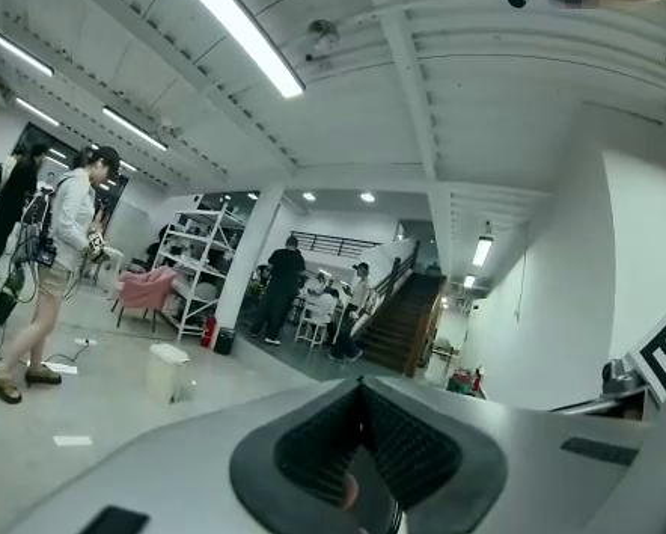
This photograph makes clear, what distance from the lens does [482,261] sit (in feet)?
11.201

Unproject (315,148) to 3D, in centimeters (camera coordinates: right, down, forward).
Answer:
(-24.2, -151.6, 273.5)

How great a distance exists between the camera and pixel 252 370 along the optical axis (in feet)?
9.006

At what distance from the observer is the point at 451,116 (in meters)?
1.580

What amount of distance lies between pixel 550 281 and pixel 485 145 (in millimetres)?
1385

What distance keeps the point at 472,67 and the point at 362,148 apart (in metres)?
1.489

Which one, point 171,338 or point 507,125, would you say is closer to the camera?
point 507,125

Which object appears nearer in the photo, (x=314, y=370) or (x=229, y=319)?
(x=314, y=370)

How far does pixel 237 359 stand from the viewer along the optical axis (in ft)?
9.543

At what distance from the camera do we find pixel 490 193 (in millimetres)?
2322

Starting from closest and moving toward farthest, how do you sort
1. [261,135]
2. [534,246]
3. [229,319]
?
1. [534,246]
2. [261,135]
3. [229,319]

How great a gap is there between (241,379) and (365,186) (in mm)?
2705

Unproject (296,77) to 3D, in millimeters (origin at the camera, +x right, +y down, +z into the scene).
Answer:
(-282, -1304, 1310)

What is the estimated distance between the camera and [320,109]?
2.050m

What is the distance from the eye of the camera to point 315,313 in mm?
4206

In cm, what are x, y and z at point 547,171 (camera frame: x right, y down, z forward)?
(206.8, -95.2, 156.2)

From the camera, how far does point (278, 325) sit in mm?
3257

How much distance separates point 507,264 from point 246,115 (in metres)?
4.735

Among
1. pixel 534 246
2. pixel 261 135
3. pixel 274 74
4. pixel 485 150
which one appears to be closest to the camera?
pixel 274 74

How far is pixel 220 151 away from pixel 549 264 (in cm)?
477.2

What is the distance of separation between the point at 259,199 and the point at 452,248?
3.663 metres

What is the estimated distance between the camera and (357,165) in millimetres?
2756

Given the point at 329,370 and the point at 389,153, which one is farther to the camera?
the point at 329,370
